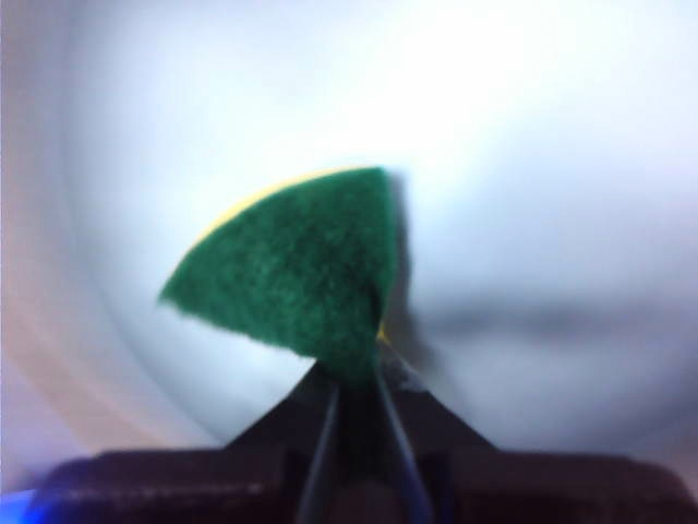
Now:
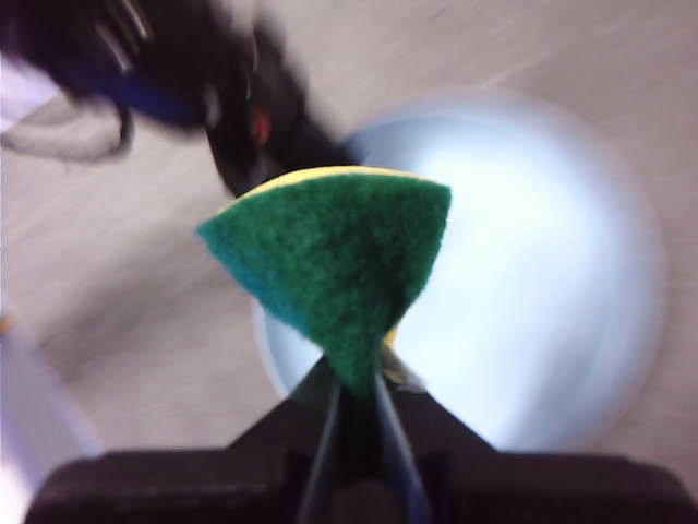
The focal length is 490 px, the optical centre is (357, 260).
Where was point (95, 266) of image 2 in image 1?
out of view
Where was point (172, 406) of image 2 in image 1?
out of view
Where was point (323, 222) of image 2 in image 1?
moved
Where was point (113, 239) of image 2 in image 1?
out of view
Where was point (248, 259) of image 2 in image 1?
moved
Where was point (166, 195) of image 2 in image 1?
out of view
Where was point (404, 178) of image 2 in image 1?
moved
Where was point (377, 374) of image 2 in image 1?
on the gripper
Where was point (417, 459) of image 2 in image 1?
on the gripper
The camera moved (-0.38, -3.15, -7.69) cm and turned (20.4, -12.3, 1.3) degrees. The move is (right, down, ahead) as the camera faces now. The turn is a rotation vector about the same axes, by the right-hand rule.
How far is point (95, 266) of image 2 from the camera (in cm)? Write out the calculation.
Same point in image 1: out of view, so can't triangulate
Depth by eye ≈ 43.2 cm
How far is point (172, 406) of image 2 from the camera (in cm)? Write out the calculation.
Same point in image 1: out of view, so can't triangulate
Depth by eye ≈ 34.3 cm
